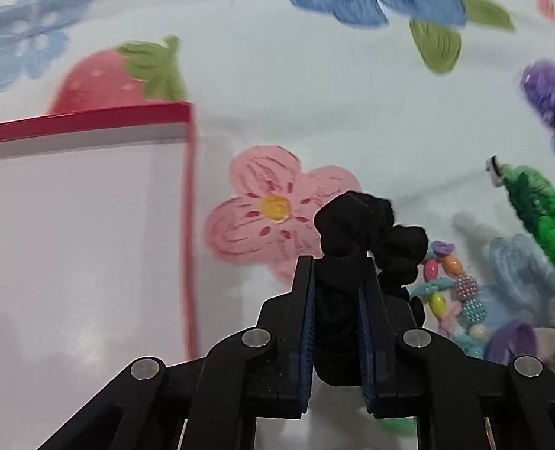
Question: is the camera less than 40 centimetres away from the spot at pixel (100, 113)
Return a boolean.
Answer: True

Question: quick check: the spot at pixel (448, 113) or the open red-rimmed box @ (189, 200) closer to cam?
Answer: Going with the open red-rimmed box @ (189, 200).

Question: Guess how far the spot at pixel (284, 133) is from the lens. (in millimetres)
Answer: About 208 millimetres.

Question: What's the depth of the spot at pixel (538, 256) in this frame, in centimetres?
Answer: I'd say 18.7 centimetres.

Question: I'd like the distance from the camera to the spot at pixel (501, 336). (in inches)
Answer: Roughly 6.1 inches.

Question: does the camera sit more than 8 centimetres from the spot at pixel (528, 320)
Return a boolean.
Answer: True

